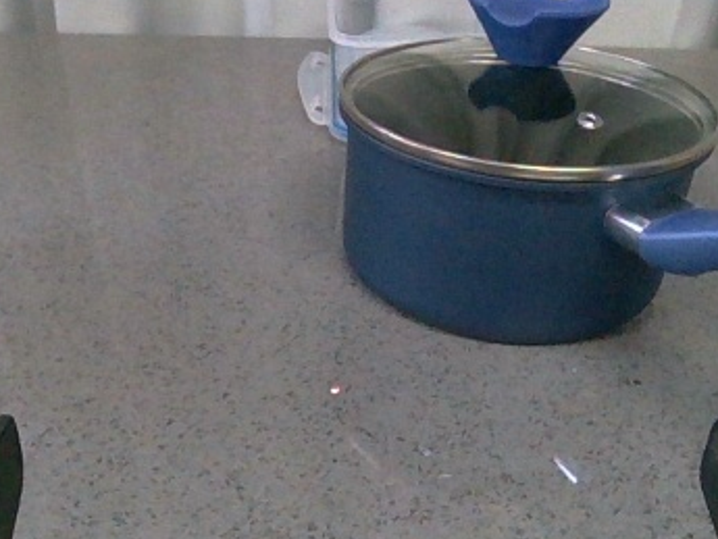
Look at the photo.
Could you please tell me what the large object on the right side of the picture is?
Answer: A blue saucepan with a lid
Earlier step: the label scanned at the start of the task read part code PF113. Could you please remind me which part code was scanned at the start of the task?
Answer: The part code scanned was PF113.
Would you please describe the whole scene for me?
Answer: A blue pot with a glass lid and a blue knob sits on a speckled grey surface. Behind it is a clear plastic container, partly hidden, and there is pale material along the back. Dark gripper tips show at the lower left and right edges.
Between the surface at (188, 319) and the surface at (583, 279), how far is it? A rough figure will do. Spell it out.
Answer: Eighteen centimetres.
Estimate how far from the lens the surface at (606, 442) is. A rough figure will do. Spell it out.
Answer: Thirty-three centimetres.
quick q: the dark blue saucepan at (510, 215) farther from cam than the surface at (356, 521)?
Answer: Yes.
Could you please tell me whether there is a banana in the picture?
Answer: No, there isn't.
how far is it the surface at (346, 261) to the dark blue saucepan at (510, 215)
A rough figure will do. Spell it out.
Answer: Twelve centimetres.
